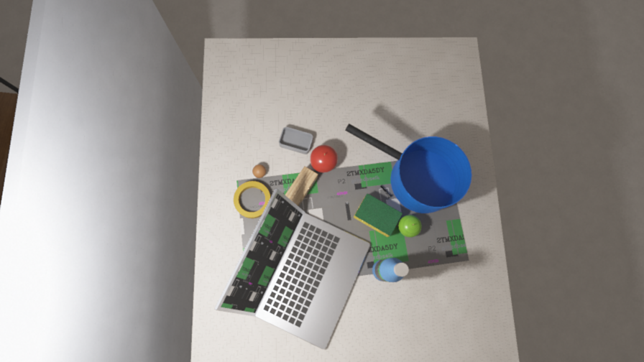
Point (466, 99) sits 125.4 centimeters from the camera.
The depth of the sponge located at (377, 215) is 111.9 centimeters.
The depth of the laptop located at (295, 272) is 110.1 centimeters.
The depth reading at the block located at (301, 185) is 113.0 centimeters.
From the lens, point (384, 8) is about 223.6 centimeters away.
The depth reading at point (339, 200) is 116.5 centimeters.
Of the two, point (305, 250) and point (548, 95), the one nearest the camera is point (305, 250).
